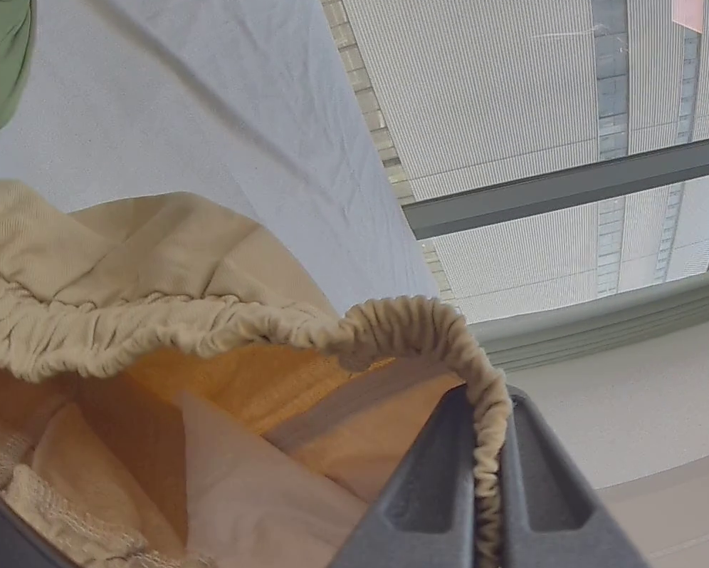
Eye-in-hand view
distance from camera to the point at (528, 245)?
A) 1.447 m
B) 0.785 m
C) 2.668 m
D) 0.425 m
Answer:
A
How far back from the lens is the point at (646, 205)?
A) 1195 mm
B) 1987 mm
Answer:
A
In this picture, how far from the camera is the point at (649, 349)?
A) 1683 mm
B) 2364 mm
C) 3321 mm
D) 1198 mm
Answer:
A
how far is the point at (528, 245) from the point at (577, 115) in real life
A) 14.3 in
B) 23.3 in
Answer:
B
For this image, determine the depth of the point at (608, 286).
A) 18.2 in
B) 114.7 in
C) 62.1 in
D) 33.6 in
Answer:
C
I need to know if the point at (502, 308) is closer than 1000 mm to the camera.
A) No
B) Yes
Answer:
A
